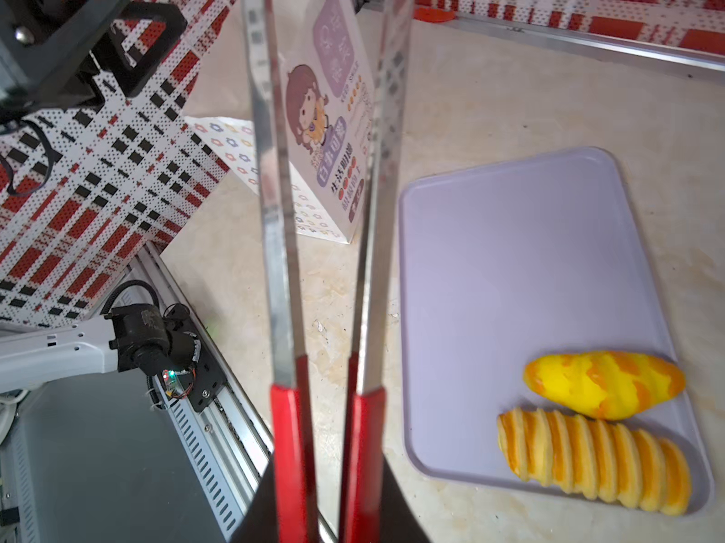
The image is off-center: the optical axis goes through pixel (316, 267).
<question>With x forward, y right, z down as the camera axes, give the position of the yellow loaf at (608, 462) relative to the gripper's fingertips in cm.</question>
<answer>[18.2, 25.5, 11.5]</answer>
